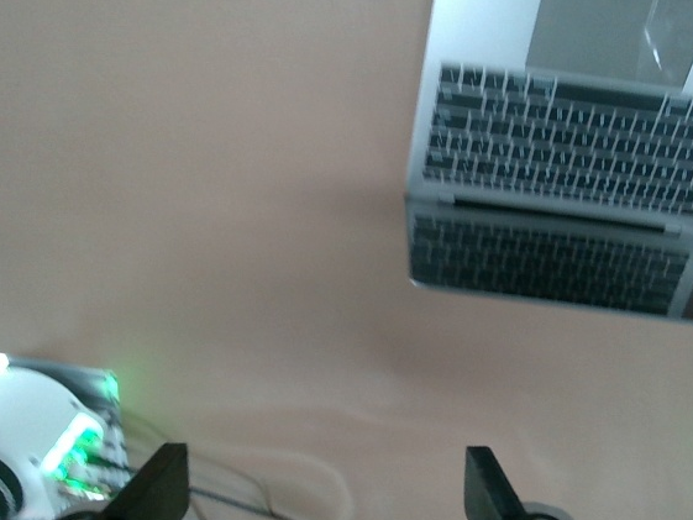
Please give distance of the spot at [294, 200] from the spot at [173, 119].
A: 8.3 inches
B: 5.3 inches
B
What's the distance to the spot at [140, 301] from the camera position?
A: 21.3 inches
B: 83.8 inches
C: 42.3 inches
A
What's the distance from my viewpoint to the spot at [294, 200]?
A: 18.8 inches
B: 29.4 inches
A
